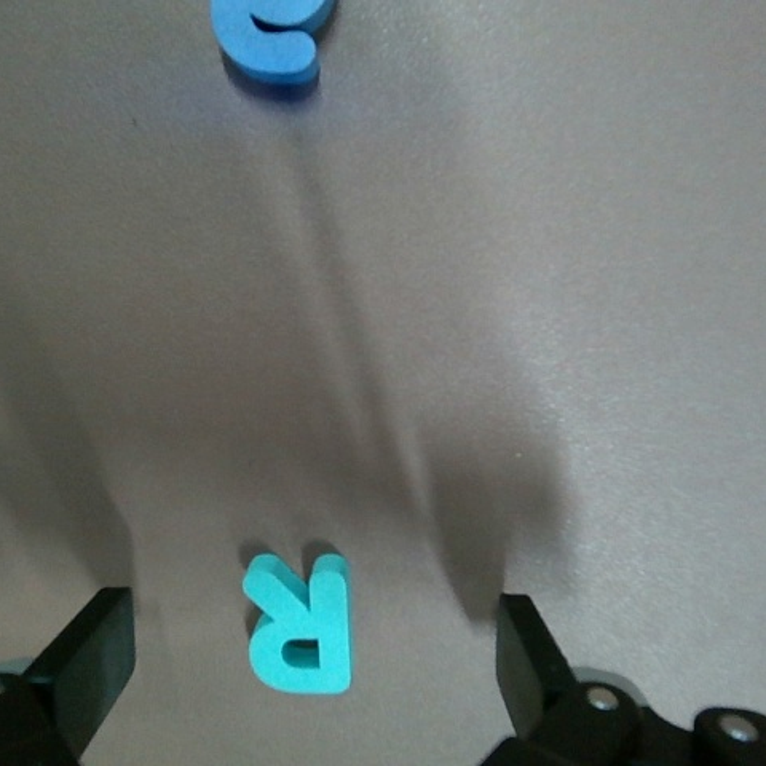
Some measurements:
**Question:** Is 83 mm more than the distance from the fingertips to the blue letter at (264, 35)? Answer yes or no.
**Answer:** no

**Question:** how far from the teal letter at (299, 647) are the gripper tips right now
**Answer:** 1.1 cm

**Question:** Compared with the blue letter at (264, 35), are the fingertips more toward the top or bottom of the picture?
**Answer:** bottom

